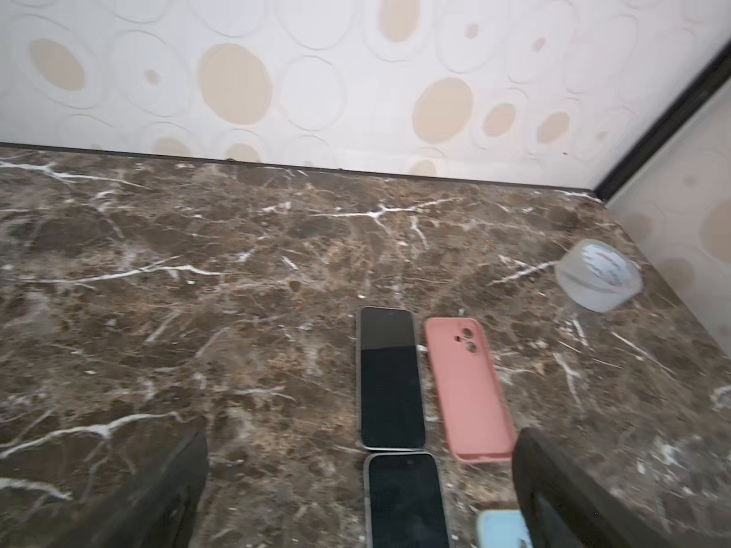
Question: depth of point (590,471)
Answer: 0.327 m.

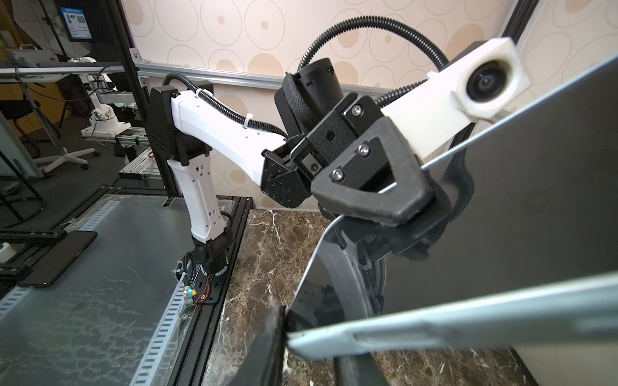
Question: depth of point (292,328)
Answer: 0.081 m.

